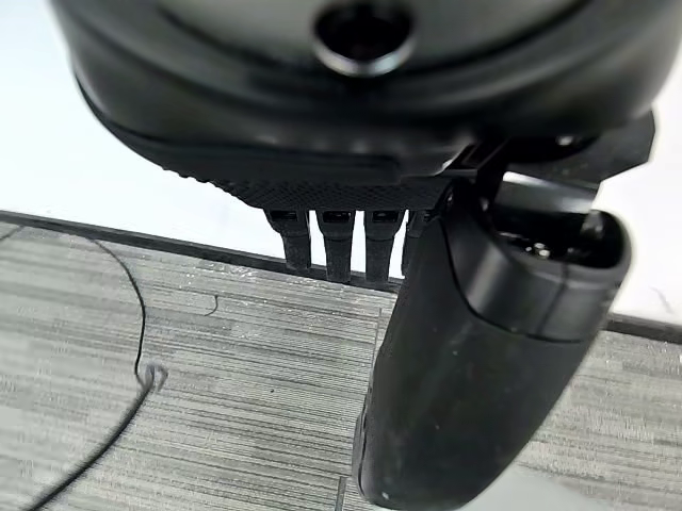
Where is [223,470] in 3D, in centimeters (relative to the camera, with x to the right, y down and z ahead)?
(-24.0, 36.7, 58.9)

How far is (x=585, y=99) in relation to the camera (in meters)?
0.048

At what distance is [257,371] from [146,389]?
0.699ft

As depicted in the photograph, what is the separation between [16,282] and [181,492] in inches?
22.62

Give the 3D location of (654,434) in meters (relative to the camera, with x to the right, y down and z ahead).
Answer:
(0.555, 0.310, 0.594)

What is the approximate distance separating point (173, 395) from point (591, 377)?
0.807m

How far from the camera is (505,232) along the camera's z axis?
0.062 m

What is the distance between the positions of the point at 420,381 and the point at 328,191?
50 millimetres

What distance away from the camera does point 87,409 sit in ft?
2.016

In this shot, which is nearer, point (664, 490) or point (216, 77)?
point (216, 77)

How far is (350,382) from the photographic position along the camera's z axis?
0.633 metres

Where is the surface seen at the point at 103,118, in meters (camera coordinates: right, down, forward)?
(-0.048, -0.029, 0.062)

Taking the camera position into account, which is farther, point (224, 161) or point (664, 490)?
point (664, 490)

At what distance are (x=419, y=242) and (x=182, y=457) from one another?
2.343ft

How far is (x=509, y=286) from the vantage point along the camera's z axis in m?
0.055

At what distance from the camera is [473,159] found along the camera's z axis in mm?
63

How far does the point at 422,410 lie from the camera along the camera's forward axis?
7.4cm

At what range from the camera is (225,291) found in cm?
68.7

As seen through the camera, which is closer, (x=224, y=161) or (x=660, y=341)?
(x=224, y=161)

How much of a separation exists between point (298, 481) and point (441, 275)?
0.657m

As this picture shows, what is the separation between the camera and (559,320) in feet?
0.182
